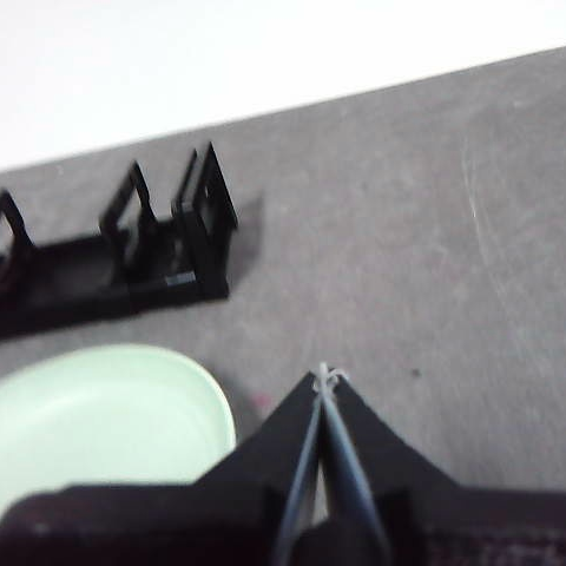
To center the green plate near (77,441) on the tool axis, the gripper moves fourteen centimetres left and twelve centimetres down.
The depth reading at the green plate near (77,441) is thirty-one centimetres.
